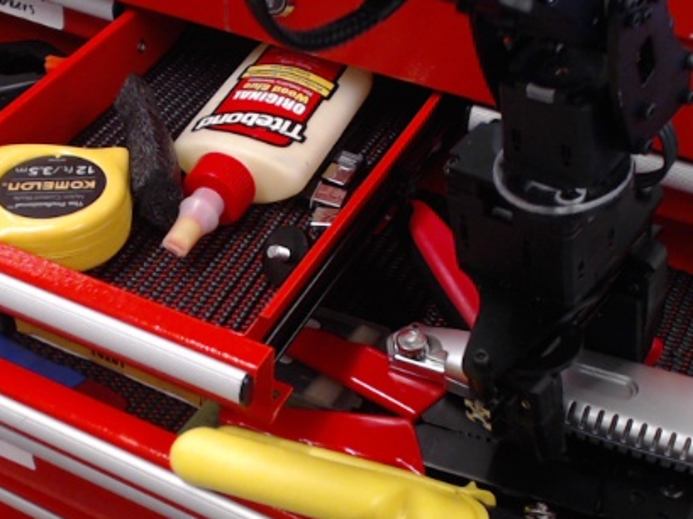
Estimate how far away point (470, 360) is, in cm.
32.0
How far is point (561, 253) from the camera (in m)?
0.307
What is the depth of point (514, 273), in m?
0.331
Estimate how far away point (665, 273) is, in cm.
35.8
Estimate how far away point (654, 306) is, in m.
0.364
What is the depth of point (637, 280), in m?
0.353
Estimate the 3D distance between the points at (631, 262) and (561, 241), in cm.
6.4
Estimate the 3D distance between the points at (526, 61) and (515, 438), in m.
0.141
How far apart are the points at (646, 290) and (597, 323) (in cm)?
3.4
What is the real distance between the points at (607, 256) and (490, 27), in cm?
9.5
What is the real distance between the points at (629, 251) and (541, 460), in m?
0.078
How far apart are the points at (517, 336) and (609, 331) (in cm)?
7.9
